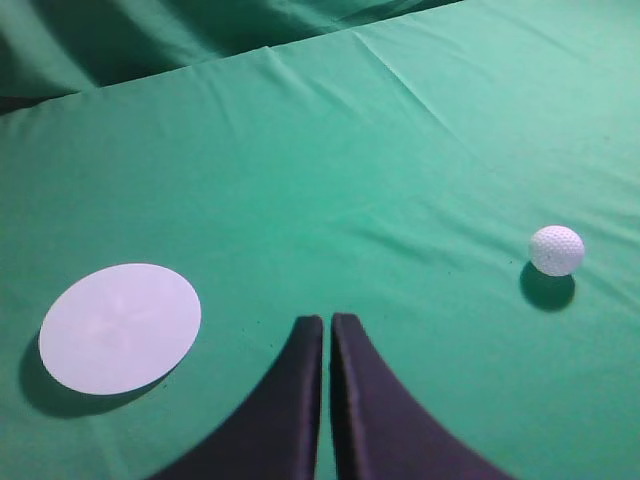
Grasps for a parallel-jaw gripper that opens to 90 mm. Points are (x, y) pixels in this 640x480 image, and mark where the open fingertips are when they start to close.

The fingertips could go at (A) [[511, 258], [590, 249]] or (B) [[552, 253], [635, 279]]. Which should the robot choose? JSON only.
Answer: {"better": "A", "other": "finger_hits_object"}

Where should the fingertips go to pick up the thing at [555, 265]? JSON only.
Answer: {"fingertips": [[514, 245], [592, 273]]}

